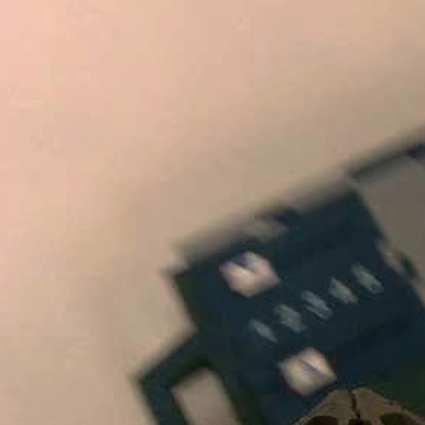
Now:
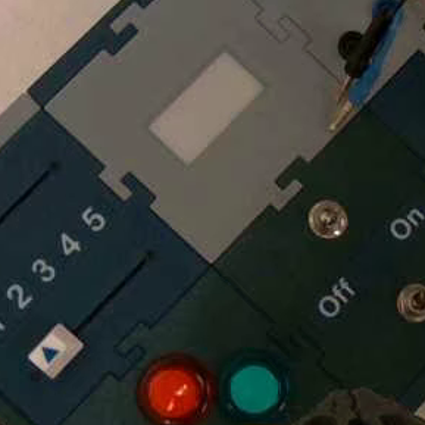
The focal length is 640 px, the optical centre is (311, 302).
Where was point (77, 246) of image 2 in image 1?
[353, 299]
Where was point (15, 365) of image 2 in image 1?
[267, 371]
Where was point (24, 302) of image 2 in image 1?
[293, 323]
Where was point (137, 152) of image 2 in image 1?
[415, 243]
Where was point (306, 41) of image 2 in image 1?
out of view
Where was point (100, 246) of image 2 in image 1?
[365, 300]
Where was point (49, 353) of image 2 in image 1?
[307, 369]
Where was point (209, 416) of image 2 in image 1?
out of view
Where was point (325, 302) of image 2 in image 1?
out of view
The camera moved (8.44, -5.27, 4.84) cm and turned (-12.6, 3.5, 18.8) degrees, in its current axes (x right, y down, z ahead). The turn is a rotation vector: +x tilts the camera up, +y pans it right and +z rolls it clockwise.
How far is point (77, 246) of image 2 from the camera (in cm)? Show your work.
Match in image 1: (353, 299)
Lens distortion: small
Without the rotation = (353, 299) rotated by (12.6, -3.5, -18.8) degrees = (288, 151)
Parallax in x = 288 − 77 = 211 px
Pixels from centre = 288 − 311 = -23 px
Depth = (focal length × move right − pixels from centre × move ahead) / parallax = (640 × 8.44 − (-23) × 4.84) / 211 = (5401.6 − (-111.32)) / 211 = 5512.92 / 211 = 26.1 cm
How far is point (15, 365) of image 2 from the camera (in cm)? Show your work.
Match in image 1: (267, 371)
Lens distortion: small
Without the rotation = (267, 371) rotated by (12.6, -3.5, -18.8) degrees = (230, 249)
Parallax in x = 230 − 15 = 215 px
Pixels from centre = 230 − 311 = -81 px
Depth = (focal length × move right − pixels from centre × move ahead) / parallax = (640 × 8.44 − (-81) × 4.84) / 215 = (5401.6 − (-392.04)) / 215 = 5793.64 / 215 = 26.9 cm
